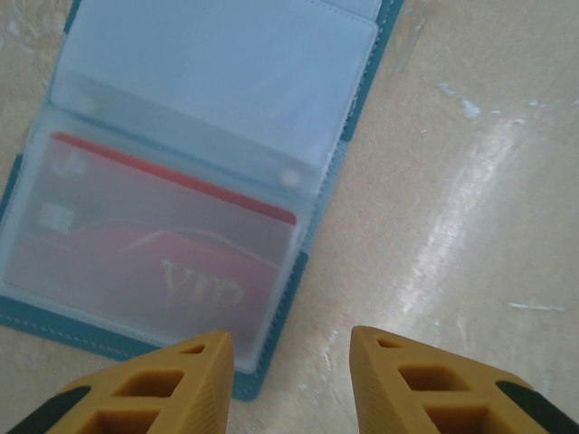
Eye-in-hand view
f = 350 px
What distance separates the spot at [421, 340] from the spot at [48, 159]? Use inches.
Straight line: 5.9 inches.
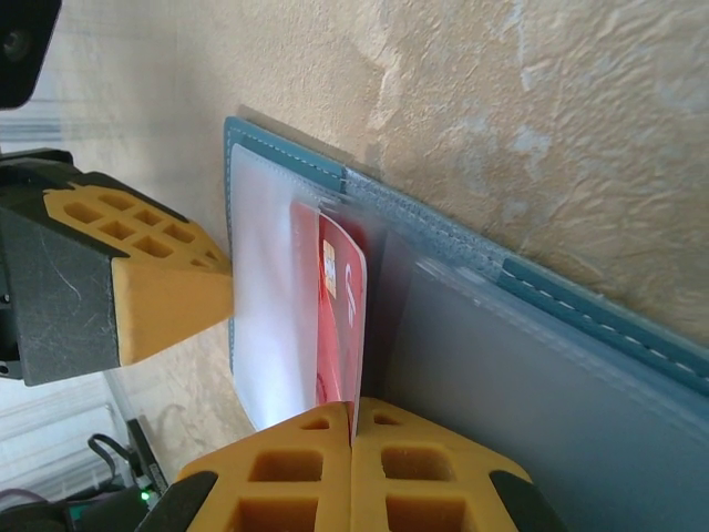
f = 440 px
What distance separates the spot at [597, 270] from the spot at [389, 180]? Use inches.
Straight line: 1.7 inches.
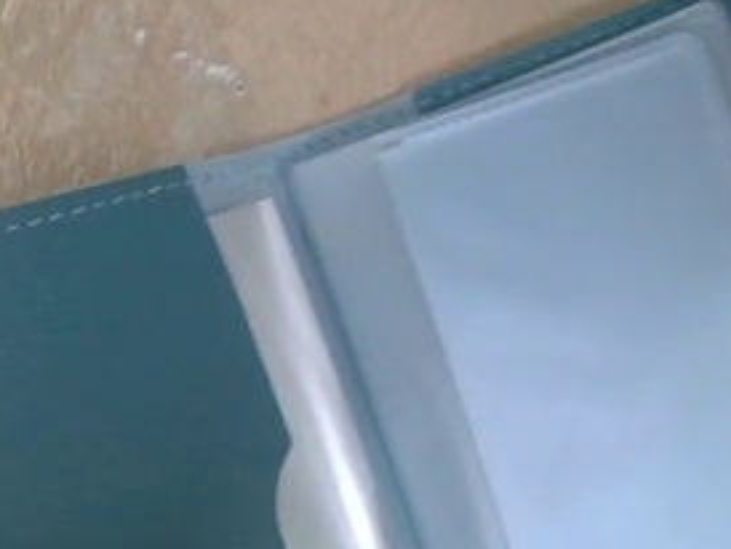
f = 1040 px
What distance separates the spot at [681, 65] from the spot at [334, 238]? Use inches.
Straight line: 2.4 inches.
